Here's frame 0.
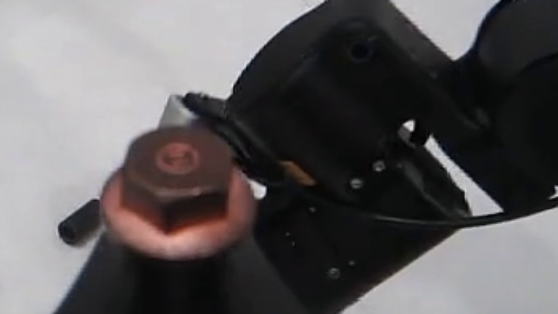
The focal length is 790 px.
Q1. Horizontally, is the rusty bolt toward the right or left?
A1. left

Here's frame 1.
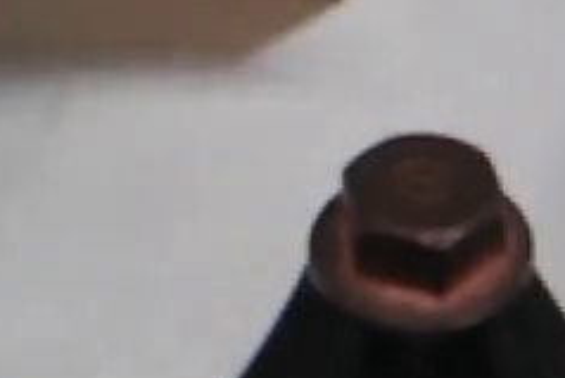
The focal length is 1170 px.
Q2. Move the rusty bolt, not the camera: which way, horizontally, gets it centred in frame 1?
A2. left

